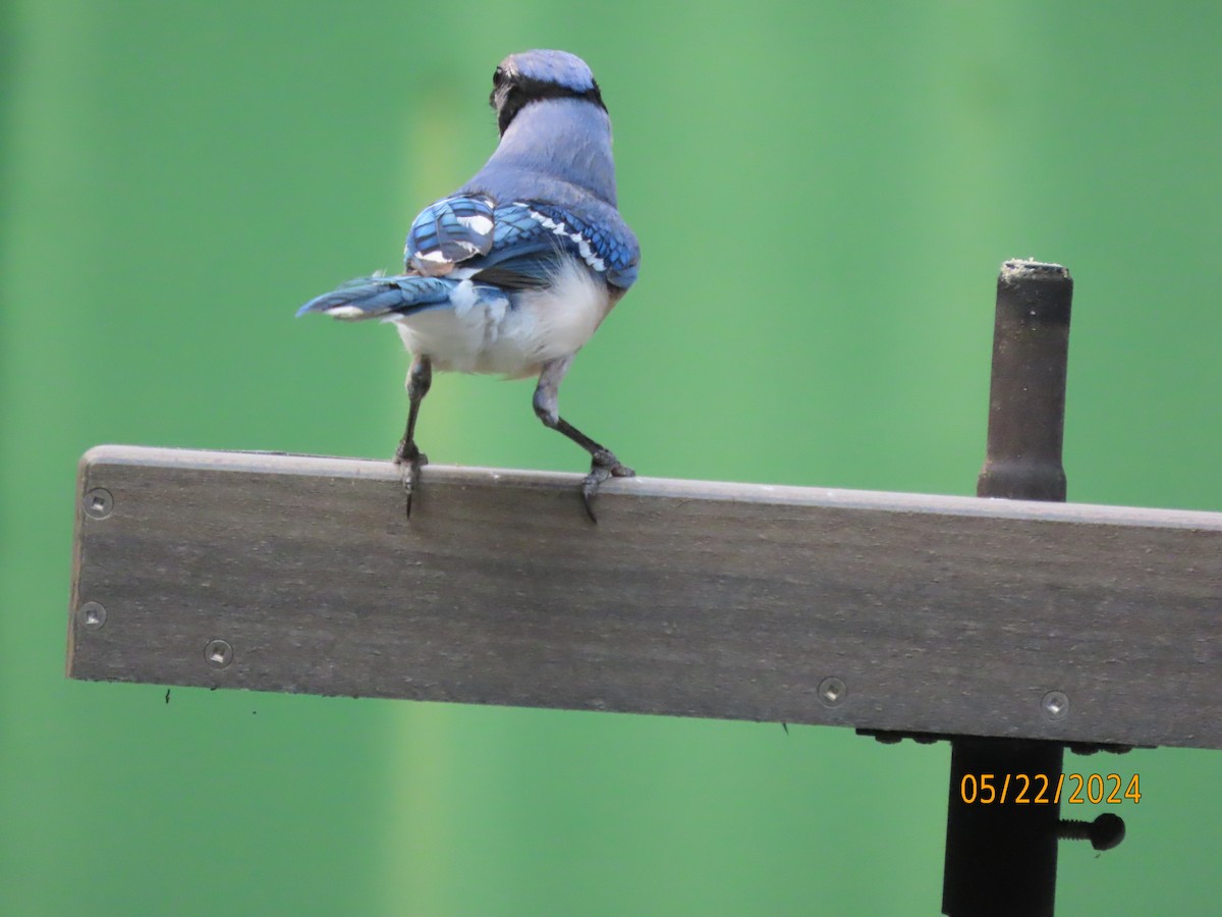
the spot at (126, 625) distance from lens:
69 centimetres
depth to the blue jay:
75 centimetres
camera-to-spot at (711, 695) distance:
69 centimetres
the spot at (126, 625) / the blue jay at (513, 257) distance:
19 centimetres
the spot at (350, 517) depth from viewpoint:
69 centimetres
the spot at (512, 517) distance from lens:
70 centimetres
